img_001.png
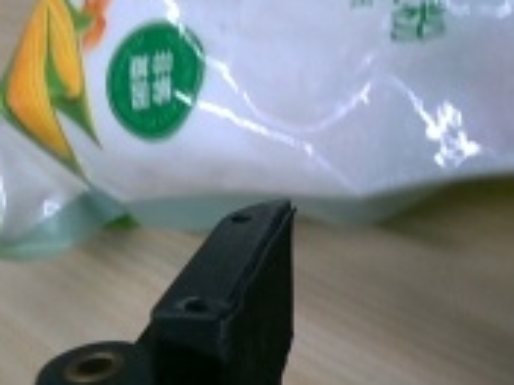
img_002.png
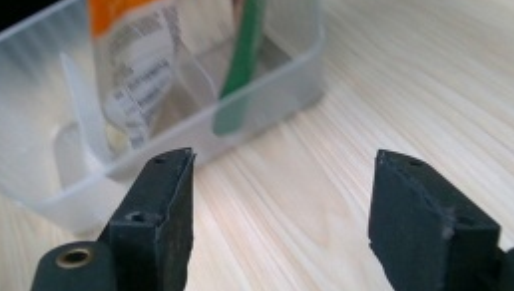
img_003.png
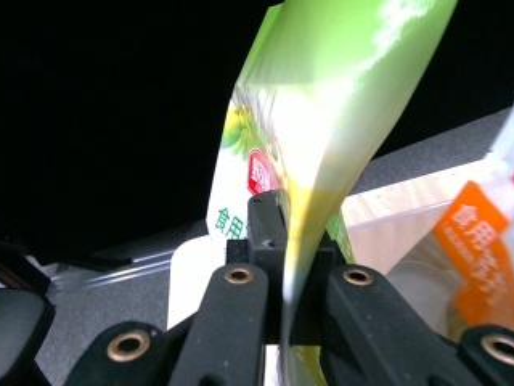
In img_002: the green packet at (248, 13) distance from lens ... 24.6cm.
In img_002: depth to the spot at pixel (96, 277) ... 6.1cm.
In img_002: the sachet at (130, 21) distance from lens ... 26.2cm.
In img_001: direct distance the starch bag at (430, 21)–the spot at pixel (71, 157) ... 9.0cm.
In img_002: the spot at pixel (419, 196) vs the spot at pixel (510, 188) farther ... The spot at pixel (510, 188).
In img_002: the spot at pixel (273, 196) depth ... 27.9cm.
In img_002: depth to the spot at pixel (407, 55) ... 33.0cm.
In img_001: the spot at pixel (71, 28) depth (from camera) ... 16.3cm.
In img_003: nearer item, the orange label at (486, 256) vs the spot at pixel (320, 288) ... The spot at pixel (320, 288).
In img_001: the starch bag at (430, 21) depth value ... 12.9cm.
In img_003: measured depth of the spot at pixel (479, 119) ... 97.3cm.
